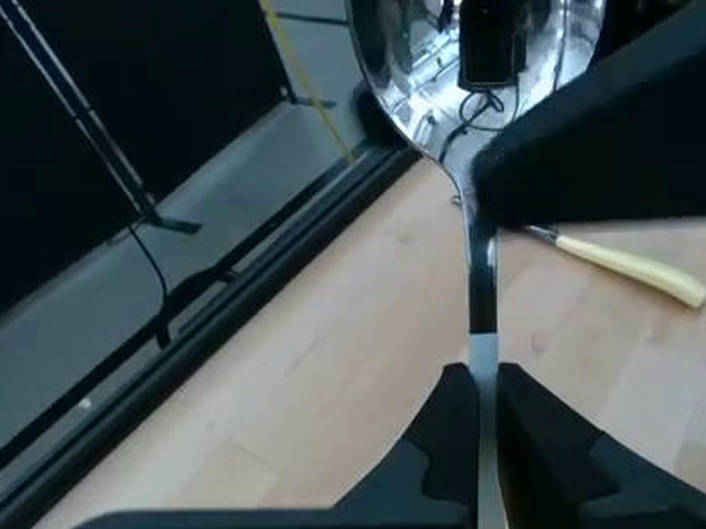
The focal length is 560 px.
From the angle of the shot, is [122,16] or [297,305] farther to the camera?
[122,16]

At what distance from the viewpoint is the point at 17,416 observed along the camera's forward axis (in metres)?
1.714

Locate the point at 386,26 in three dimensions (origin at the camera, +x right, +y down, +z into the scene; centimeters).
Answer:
(0.6, -4.1, 9.8)

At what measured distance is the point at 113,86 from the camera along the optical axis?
2019 millimetres

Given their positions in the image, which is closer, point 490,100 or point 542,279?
point 490,100

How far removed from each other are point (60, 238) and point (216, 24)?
0.964m

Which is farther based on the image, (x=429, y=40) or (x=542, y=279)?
(x=542, y=279)

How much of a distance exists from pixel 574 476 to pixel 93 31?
217.8 cm

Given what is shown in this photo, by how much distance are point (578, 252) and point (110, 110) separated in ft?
6.533

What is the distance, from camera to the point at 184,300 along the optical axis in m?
1.408

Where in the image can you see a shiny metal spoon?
(472, 266)

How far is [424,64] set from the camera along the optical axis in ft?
0.330

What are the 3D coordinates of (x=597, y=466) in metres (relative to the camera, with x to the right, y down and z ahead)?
(0.029, 0.024, 0.062)

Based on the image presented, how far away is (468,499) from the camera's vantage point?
0.058 metres

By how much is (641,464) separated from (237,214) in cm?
209.8

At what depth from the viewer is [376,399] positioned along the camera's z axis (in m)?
0.351

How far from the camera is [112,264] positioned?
2141mm

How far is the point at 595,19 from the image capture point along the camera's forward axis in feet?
0.352
